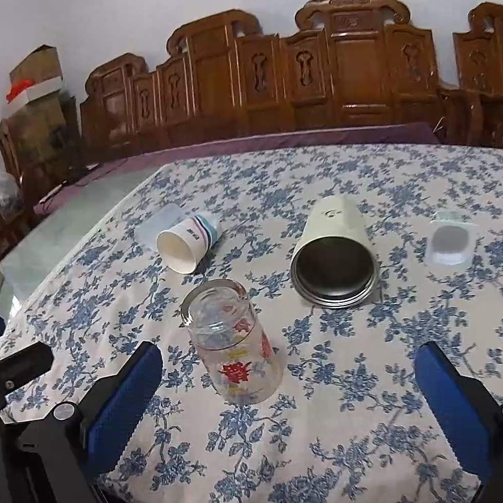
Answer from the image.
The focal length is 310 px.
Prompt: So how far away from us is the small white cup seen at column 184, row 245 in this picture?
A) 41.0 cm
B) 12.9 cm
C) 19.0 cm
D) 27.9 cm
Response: A)

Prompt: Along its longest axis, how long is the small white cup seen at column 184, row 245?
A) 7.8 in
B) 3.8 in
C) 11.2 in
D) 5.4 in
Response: B)

